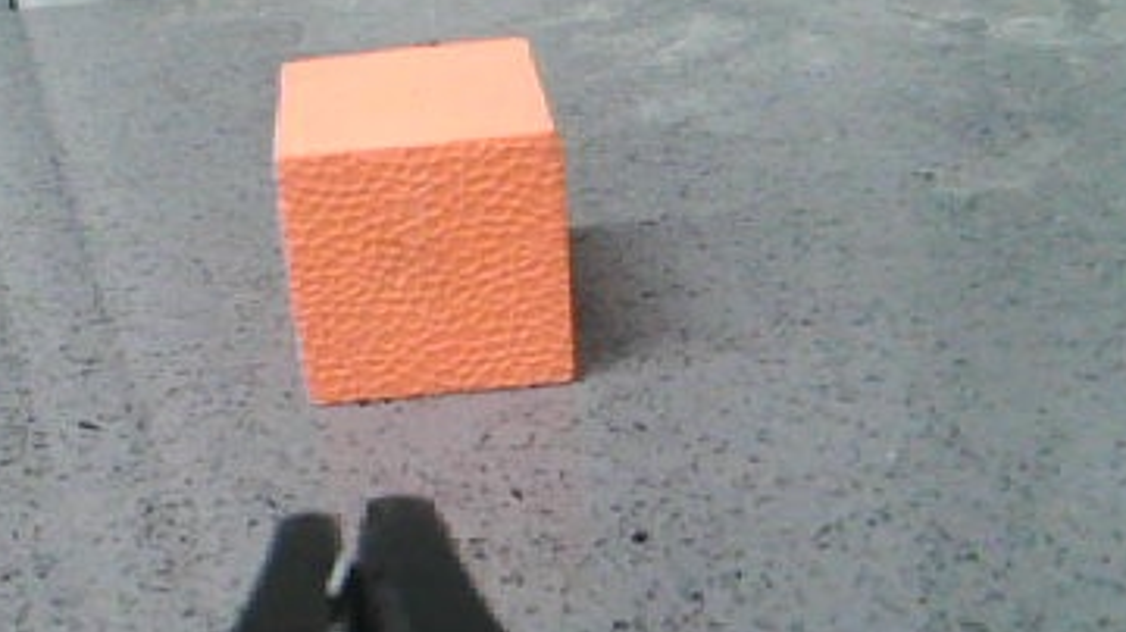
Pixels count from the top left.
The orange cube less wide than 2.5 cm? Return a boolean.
false

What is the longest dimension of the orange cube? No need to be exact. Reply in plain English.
Physically, the orange cube is about 8 cm in length.

